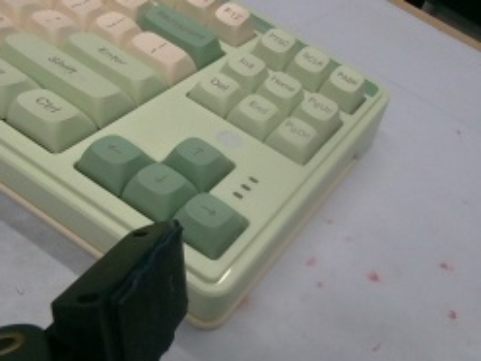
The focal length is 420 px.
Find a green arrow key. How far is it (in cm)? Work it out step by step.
Pixel: (169, 185)
Edge pixels: (138, 172), (176, 210)
Span in pixels = sqrt((176 - 138)^2 + (210 - 172)^2) = 54 px
Real span ≈ 1.7 cm
Depth = focal length * real span / span in pixels = 420 * 1.7 / 54 = 13.2 cm
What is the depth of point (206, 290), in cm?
12.7
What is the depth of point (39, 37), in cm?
16.6
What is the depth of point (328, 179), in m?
0.18
